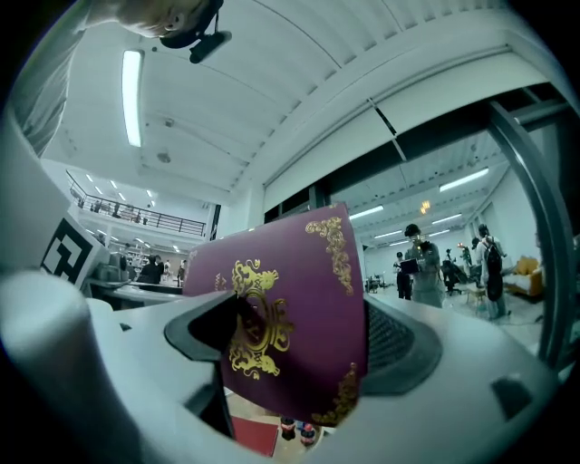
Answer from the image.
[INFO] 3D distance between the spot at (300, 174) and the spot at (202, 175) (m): 1.93
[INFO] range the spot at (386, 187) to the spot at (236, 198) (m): 3.12
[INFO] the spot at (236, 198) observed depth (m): 2.46
